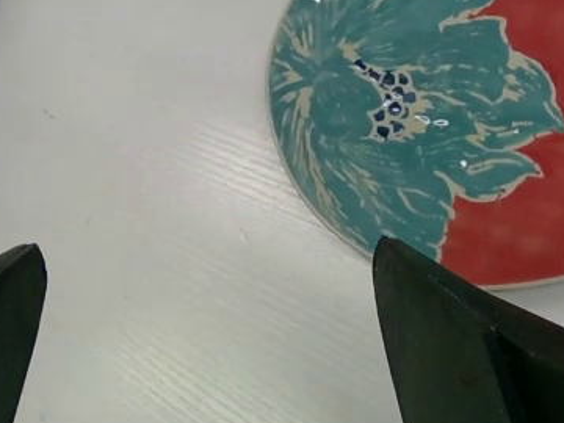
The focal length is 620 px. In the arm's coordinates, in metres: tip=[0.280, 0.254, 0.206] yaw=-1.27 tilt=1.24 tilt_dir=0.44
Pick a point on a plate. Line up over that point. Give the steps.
Plate: pixel (500, 65)
Going straight down, the gripper lands at: (360, 325)
Offset right in the image ≈ 0.082 m
Offset up in the image ≈ 0.118 m
Image right, in the arm's axes = (cos(yaw), sin(yaw)) = (cos(-1.27), sin(-1.27)) = (0.296, -0.955)
Image up, in the arm's axes = (-sin(yaw), cos(yaw)) = (0.955, 0.296)
Move = offset right × image right + offset up × image up = 0.082 × (0.296, -0.955) + 0.118 × (0.955, 0.296) = (0.137, -0.043) m
New position = tip + move = (0.280, 0.254) + (0.137, -0.043) = (0.417, 0.211) m
Length of the move = √(0.137² + (-0.043)²) = 0.144 m
Lined up before moving (within 0.02 m)? 0.144 ≥ 0.02, so no
